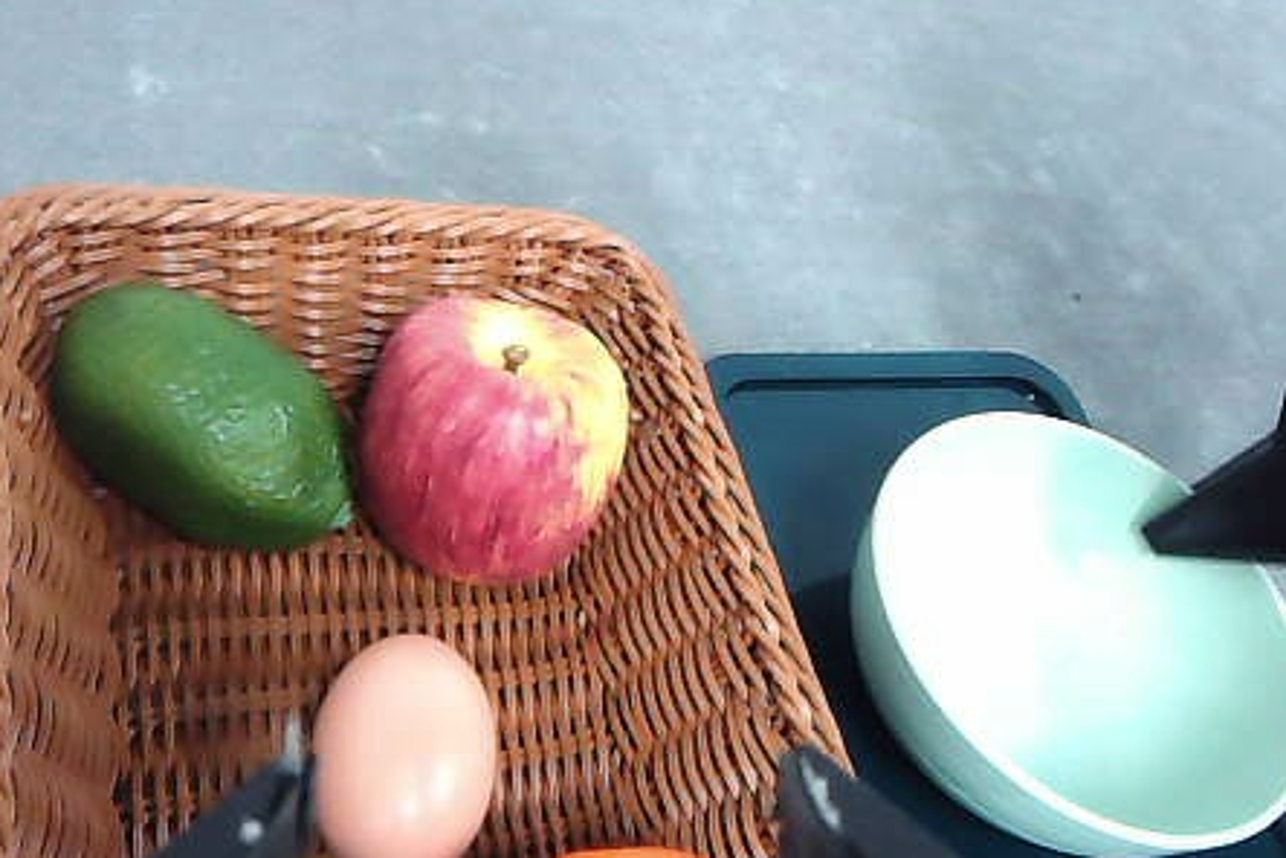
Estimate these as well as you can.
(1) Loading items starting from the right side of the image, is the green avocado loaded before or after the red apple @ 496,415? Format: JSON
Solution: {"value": "after"}
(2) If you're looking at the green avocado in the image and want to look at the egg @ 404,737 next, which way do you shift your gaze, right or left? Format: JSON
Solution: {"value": "right"}
